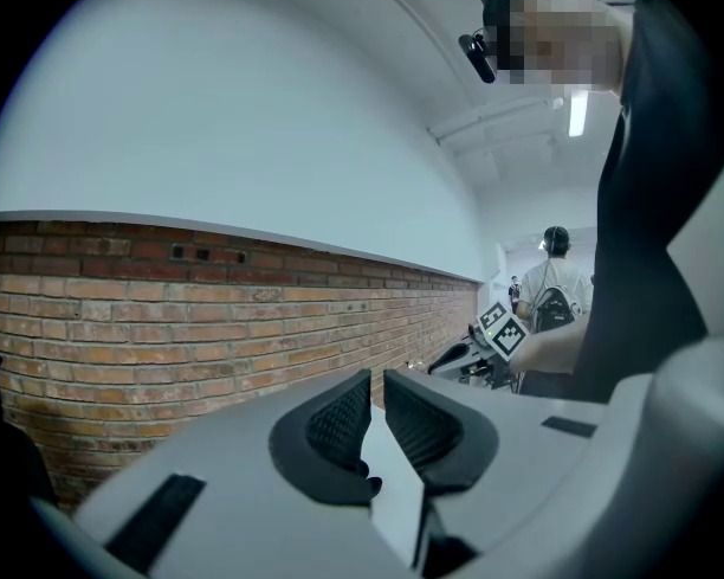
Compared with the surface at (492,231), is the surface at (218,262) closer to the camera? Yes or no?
yes
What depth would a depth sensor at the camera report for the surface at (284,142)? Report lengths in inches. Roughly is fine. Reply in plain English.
About 18 in from the camera.
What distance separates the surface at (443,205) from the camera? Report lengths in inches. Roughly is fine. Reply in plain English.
Around 53 in.
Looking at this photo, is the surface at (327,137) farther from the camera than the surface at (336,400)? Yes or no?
yes
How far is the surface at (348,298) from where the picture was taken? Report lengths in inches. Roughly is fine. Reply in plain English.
Around 32 in.
